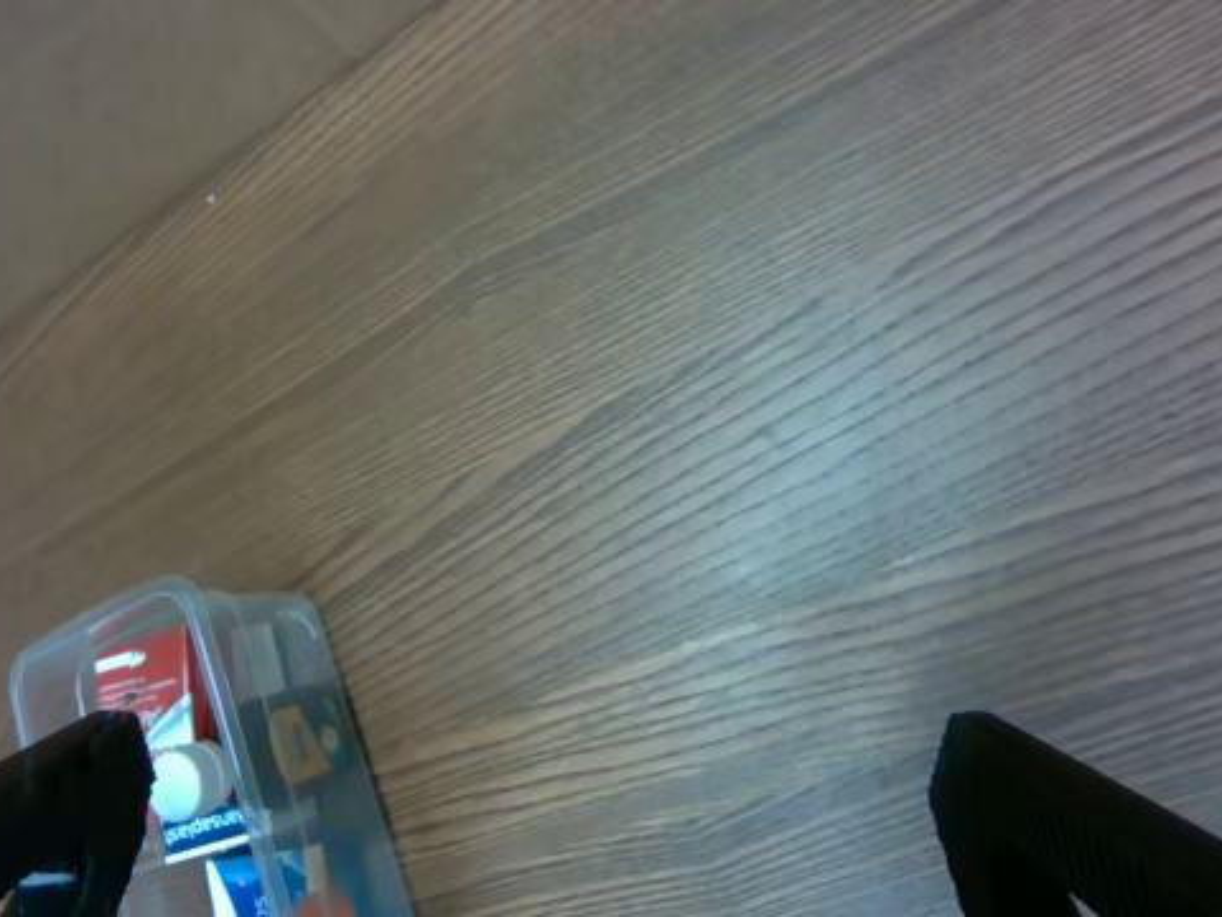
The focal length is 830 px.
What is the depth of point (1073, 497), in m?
0.327
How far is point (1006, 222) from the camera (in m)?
0.345
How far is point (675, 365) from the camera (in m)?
0.397
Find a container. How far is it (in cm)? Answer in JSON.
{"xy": [286, 734], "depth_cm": 40.2}
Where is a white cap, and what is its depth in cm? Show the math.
Location: (189, 767)
Edges: (182, 748), (196, 815)
Apparent span = √((196 - 182)² + (815 - 748)²) = 68 px
Real span ≈ 3.3 cm
Distance from the camera = focal length · real span / apparent span = 830 · 3.3 / 68 = 40.3 cm
